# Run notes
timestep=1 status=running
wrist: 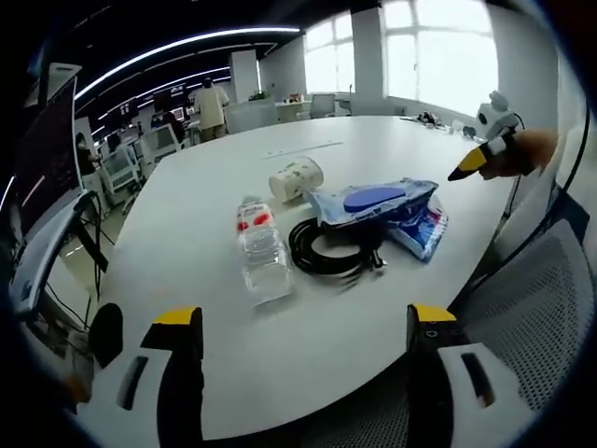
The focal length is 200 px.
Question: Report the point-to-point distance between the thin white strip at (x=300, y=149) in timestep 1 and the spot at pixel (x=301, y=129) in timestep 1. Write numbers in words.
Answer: Thirty-six centimetres.

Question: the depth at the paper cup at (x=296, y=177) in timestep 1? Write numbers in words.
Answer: Thirty-three centimetres.

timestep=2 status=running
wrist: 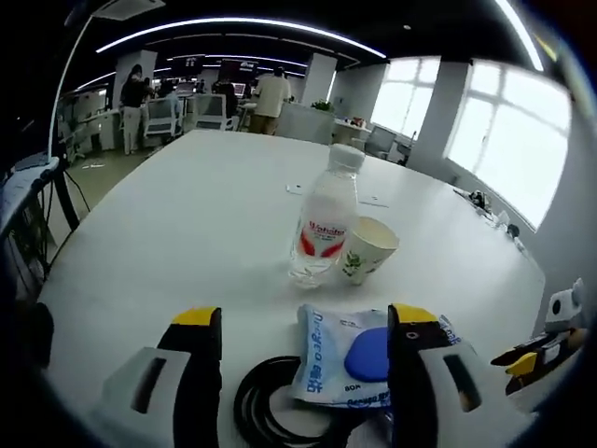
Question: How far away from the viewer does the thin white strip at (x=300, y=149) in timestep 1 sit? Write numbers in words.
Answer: Sixty-one centimetres.

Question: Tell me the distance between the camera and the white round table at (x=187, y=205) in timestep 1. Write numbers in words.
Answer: Thirty-eight centimetres.

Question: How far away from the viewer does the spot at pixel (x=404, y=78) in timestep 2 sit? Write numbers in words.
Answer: Two hundred eighty-one centimetres.

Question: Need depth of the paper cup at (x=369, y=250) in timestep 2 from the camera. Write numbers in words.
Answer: Twenty-two centimetres.

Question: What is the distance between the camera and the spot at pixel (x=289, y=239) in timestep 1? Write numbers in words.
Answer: Twenty-five centimetres.

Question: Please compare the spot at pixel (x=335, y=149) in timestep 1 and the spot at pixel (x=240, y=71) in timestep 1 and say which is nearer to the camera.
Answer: The spot at pixel (x=335, y=149) in timestep 1.

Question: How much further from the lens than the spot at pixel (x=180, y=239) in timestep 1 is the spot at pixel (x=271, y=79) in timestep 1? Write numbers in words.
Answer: Four hundred eighty-one centimetres.

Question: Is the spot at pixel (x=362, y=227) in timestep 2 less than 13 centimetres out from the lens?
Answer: No.

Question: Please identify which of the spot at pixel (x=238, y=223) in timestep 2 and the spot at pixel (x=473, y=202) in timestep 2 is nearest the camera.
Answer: The spot at pixel (x=238, y=223) in timestep 2.

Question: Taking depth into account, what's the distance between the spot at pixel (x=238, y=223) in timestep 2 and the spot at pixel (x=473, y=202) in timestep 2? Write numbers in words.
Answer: One hundred sixty centimetres.

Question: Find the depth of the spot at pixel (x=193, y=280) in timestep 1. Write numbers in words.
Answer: Twenty-three centimetres.

